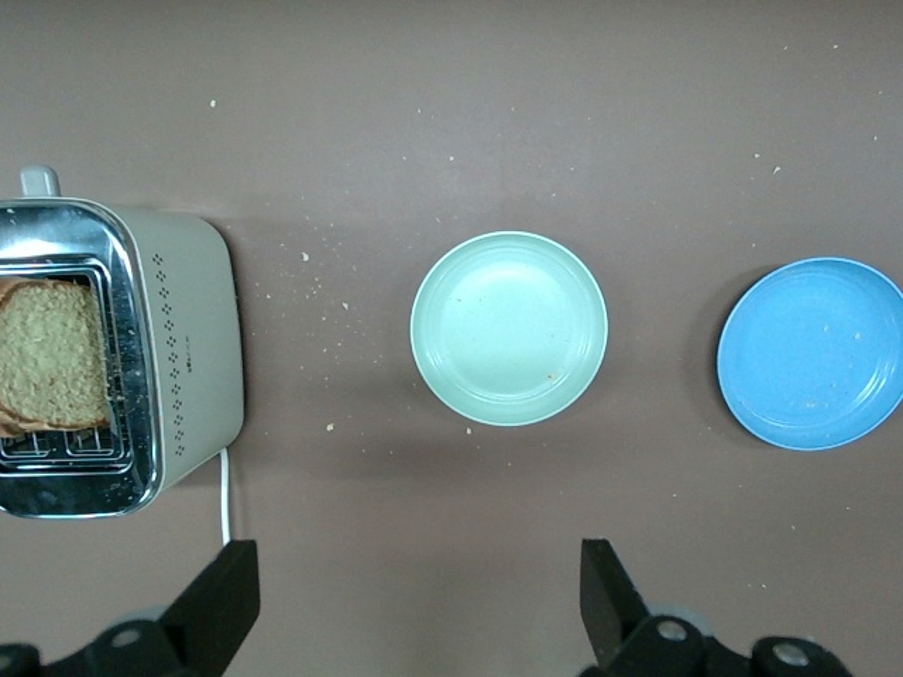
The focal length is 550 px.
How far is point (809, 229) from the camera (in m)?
0.550
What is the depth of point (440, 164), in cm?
55.2
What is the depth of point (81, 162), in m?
0.562
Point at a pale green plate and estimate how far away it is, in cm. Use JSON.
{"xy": [508, 327], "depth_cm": 56.9}
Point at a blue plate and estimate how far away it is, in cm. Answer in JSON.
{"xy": [810, 351], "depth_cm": 56.3}
